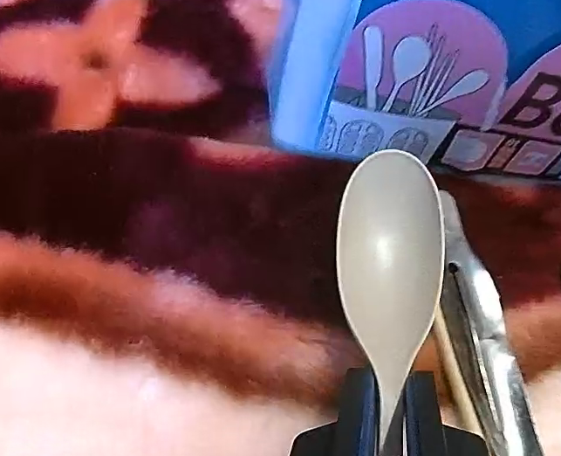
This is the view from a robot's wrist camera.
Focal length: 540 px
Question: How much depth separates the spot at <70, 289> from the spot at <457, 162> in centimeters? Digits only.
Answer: 4.7

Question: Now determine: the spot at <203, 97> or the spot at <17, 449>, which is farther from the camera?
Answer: spot at <203, 97>

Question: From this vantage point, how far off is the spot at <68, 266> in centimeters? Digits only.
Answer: 14.5

